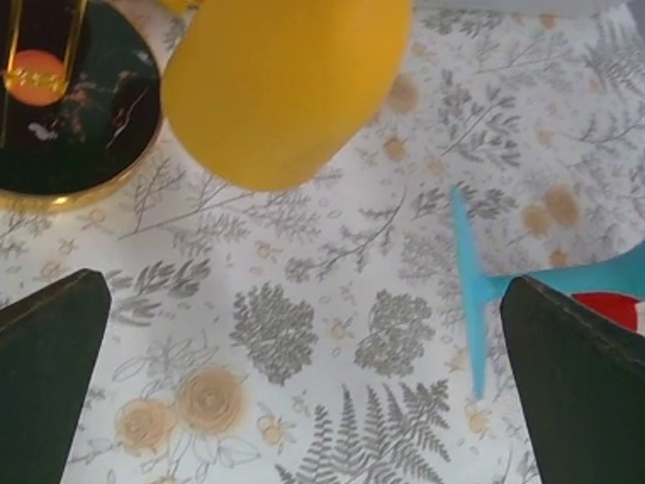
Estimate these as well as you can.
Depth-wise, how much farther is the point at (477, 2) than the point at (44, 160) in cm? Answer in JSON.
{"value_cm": 22.0}
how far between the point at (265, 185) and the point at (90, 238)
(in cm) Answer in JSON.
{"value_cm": 15.9}
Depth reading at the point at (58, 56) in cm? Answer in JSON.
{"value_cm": 38.6}
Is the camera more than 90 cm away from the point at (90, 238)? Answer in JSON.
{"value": false}
